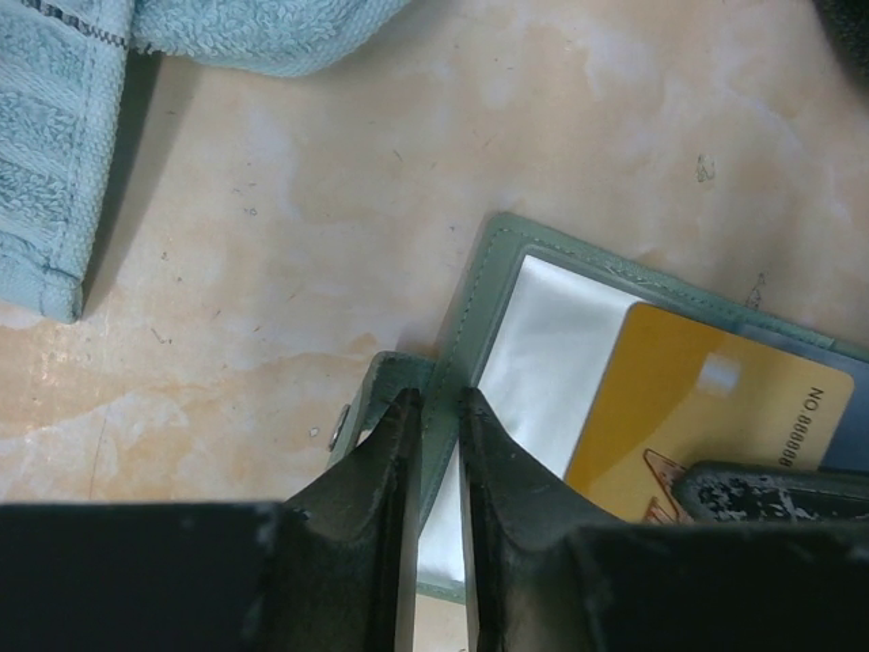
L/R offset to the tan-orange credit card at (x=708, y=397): 0.070 m to the right.
